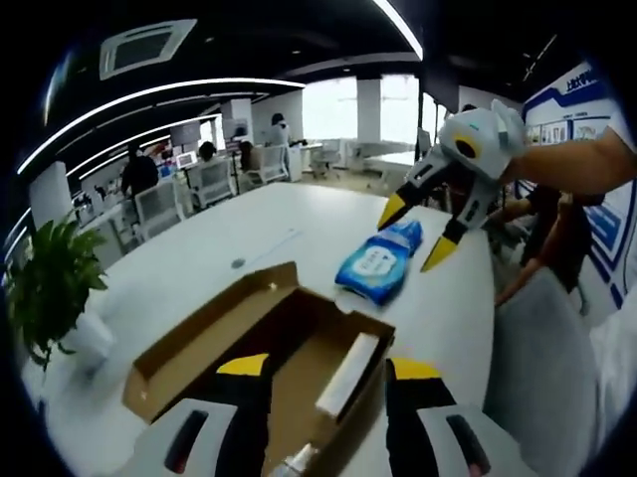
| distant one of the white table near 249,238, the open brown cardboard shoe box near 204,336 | The white table. |
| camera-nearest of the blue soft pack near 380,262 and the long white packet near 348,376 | The long white packet. |
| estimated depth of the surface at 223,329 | 31.5 cm. |
